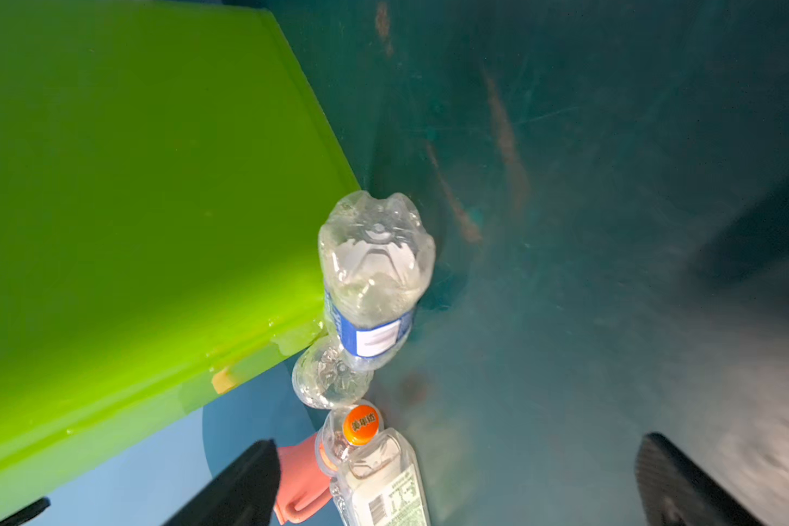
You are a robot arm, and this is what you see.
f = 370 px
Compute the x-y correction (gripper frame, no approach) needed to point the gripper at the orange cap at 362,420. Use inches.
left 3 and down 8
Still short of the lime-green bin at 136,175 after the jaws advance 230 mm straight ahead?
No
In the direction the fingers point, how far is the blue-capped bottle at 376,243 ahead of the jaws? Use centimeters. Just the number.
10
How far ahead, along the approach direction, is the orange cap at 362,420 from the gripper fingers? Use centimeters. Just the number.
17
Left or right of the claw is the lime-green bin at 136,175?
left
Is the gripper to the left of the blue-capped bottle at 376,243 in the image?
No
